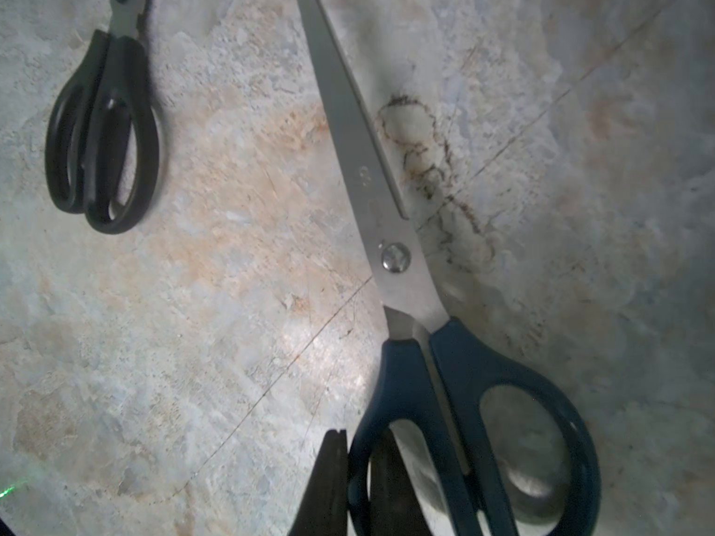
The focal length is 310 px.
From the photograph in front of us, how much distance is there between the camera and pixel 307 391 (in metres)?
0.117

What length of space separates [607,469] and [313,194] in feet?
0.384

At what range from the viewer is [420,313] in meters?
0.093

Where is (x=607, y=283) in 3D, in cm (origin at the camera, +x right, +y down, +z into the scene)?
(6.8, 0.4, 8.6)

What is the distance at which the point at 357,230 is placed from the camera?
0.343 ft

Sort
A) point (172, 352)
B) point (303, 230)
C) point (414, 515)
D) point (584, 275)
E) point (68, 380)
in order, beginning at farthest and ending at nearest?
point (68, 380) → point (172, 352) → point (303, 230) → point (584, 275) → point (414, 515)

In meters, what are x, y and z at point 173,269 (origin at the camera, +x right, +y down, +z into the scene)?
(-0.076, 0.000, 0.129)

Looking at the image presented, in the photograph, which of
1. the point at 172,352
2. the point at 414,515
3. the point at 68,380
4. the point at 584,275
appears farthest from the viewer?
the point at 68,380

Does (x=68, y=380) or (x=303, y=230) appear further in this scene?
(x=68, y=380)

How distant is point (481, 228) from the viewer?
94mm

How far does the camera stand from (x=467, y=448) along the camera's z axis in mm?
85

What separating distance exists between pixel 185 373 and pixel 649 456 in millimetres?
160

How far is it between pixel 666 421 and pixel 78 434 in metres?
0.241

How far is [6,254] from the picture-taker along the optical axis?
0.527 feet

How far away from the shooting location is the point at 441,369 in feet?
0.294

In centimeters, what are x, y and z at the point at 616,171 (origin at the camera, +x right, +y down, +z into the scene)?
(6.7, -2.3, 8.3)

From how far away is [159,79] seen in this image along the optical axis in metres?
0.121

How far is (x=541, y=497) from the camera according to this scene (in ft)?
0.318

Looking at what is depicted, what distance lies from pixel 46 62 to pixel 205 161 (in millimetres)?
97

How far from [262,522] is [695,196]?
0.575ft

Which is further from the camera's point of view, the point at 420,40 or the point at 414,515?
the point at 420,40

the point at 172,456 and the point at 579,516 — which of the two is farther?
the point at 172,456

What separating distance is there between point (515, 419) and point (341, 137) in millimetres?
96
